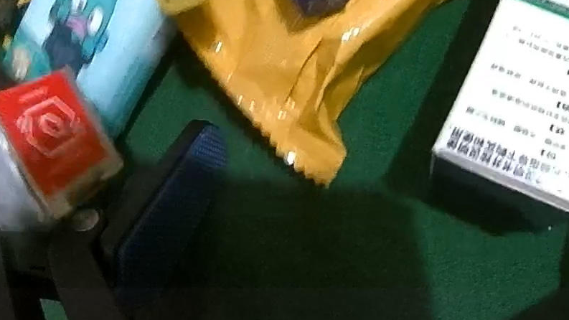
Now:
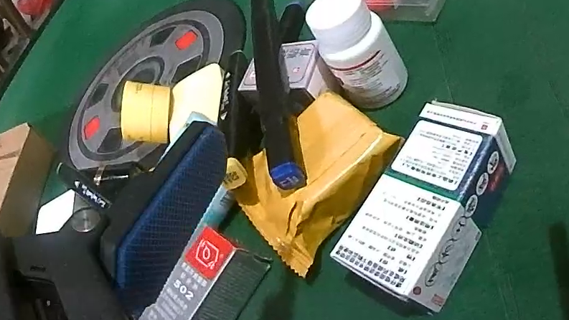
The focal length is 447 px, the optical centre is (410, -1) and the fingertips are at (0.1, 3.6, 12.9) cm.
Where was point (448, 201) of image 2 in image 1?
out of view
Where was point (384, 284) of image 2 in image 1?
[558, 197]
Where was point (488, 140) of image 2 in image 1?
out of view
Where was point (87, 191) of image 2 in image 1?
out of view
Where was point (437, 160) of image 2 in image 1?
out of view
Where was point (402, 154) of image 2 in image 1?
out of view
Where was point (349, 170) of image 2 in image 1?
out of view
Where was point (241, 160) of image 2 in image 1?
out of view
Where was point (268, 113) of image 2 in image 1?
out of view
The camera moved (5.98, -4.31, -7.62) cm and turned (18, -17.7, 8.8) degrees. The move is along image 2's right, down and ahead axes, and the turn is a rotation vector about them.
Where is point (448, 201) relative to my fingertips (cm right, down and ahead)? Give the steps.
Same point in image 1: out of view, so can't triangulate
Depth by eye ≈ 14.0 cm
Right of the camera ≈ 1.3 cm
Down from the camera ≈ 6.8 cm
Offset = (right, down, depth) - fingertips = (1.3, 6.8, 14.0) - (0.1, 3.6, 12.9) = (1.2, 3.2, 1.1) cm
Between the fingers? no
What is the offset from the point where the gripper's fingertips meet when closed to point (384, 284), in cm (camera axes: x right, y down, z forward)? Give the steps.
Same point in image 1: (558, 197)
Lens distortion: significant, but it mostly cancels in the depth
Without the rotation = (558, 197) rotated by (-18, 17.7, -8.8) degrees = (863, 420)
Shift in x = 863 - 384 = 479 px
Pixels from centre = 863 - 410 = 453 px
Depth = (focal length * move right - pixels from centre * move ahead) / shift = (447 * 5.98 - 453 * (-7.62)) / 479 = (2673.06 - (-3451.86)) / 479 = 6124.92 / 479 = 12.8 cm
Right of the camera ≈ -0.9 cm
Down from the camera ≈ 9.6 cm
Offset = (right, down, depth) - fingertips = (-0.9, 9.6, 12.8) - (0.1, 3.6, 12.9) = (-1.0, 6.0, -0.1) cm
Between the fingers? no
